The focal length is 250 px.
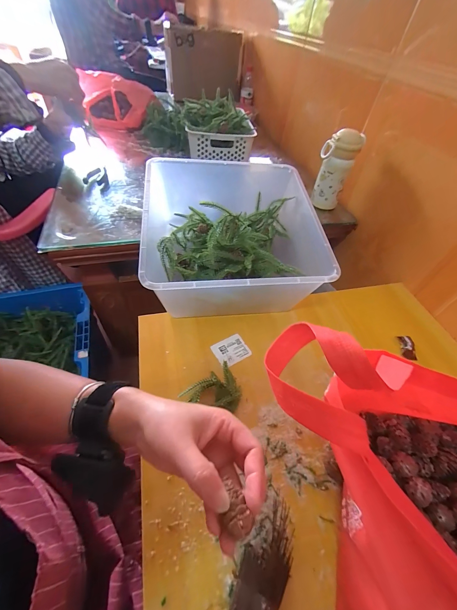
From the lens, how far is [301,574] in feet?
0.875

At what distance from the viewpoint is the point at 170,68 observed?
1432 mm

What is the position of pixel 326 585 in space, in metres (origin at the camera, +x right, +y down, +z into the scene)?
(0.103, 0.294, 0.261)

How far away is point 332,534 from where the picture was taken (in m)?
0.289

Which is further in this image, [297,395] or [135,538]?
[135,538]

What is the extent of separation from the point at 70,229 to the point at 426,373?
67.4 centimetres

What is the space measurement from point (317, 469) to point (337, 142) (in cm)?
68.3

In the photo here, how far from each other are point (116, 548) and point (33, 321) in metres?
0.684

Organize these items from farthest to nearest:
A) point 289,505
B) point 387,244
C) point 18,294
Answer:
1. point 18,294
2. point 387,244
3. point 289,505

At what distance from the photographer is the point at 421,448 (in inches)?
11.18

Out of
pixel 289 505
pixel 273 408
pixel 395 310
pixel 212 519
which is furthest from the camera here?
pixel 395 310

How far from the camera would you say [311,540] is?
0.935ft

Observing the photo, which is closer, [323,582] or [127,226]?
[323,582]

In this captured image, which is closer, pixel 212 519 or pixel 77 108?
pixel 212 519

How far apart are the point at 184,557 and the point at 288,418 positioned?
0.198m

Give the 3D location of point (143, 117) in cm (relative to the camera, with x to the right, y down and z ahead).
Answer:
(-33.7, -73.8, 98.2)

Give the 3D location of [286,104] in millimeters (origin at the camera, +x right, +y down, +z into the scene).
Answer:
(244, -841, 1046)

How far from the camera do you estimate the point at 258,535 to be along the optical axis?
28.1cm

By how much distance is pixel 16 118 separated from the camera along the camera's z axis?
1.393 ft

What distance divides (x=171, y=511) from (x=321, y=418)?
0.239m

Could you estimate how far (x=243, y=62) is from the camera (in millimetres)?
1492

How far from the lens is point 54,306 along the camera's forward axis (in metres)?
0.785

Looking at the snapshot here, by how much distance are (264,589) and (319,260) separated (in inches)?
19.27
